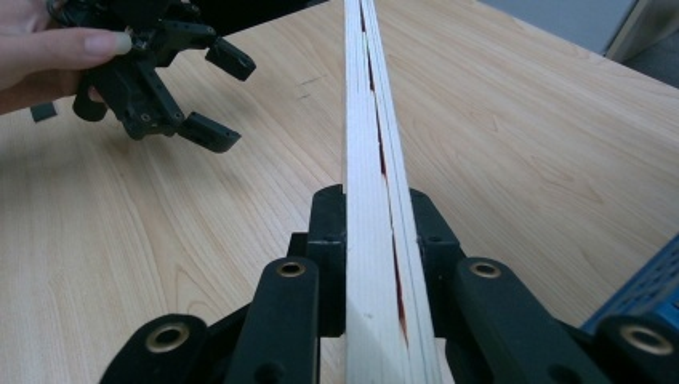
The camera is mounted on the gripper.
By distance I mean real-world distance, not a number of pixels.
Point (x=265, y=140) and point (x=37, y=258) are 7 inches apart.
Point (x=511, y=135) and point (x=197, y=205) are 11 inches apart.
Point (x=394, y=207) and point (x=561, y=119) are 12 inches apart.
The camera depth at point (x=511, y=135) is 12 inches.
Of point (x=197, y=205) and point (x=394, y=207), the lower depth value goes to point (x=394, y=207).
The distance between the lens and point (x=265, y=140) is 12 inches.
